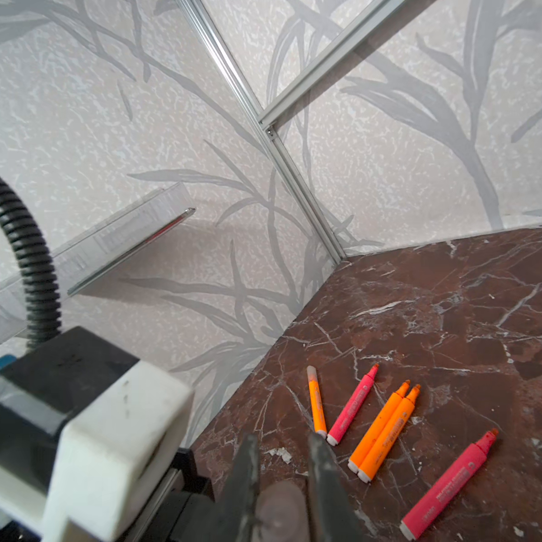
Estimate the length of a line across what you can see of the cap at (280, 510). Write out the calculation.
Physical size ≈ 1.1 cm
Edges: (255, 510), (307, 510)
Apparent size = 307 − 255 = 52 px
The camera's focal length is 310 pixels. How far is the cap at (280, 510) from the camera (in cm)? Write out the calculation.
Distance = focal length × physical size ÷ apparent size = 310 × 1.1 ÷ 52 = 6.6 cm
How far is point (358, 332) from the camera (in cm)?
53.8
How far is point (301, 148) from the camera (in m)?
0.750
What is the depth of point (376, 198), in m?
0.693
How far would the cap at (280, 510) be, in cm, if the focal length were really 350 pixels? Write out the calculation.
Distance = focal length × physical size ÷ apparent size = 350 × 1.1 ÷ 52 = 7.4 cm
